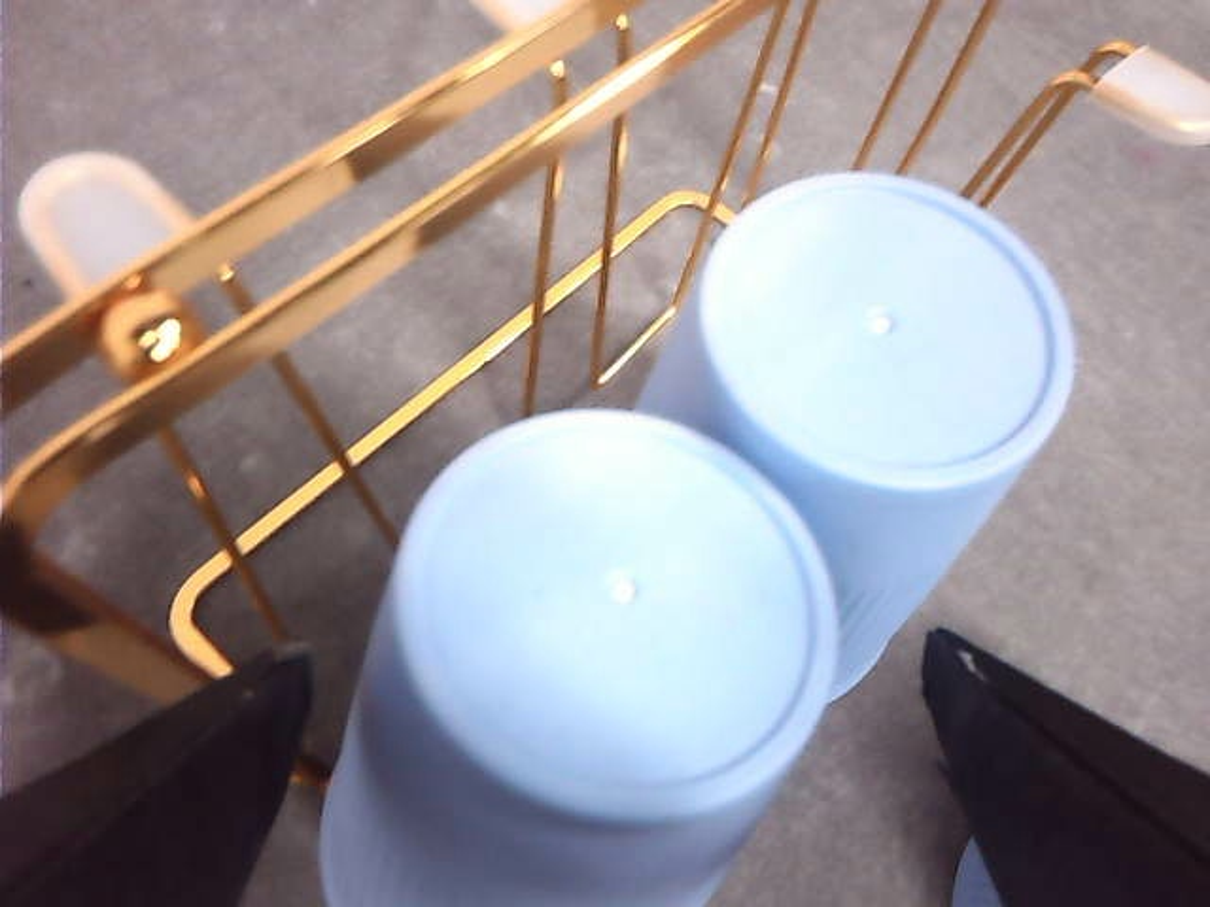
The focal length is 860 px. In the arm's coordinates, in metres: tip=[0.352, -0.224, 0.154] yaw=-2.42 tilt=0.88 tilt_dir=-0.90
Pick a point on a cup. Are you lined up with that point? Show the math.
Cup: pixel (872, 339)
Where the gripper would land, going straight down: (626, 660)
Offset right in the image ≈ 0.035 m
Offset up in the image ≈ 0.041 m
Image right, in the arm's axes = (cos(yaw), sin(yaw)) = (cos(-2.42), sin(-2.42)) = (-0.751, -0.661)
Image up, in the arm's axes = (-sin(yaw), cos(yaw)) = (0.661, -0.751)
Move = offset right × image right + offset up × image up = 0.035 × (-0.751, -0.661) + 0.041 × (0.661, -0.751) = (0.001, -0.054) m
New position = tip + move = (0.352, -0.224) + (0.001, -0.054) = (0.353, -0.278) m
Distance to move = √(0.001² + (-0.054)²) = 0.054 m
Lined up (within 0.02 m)? 0.054 ≥ 0.02, so no
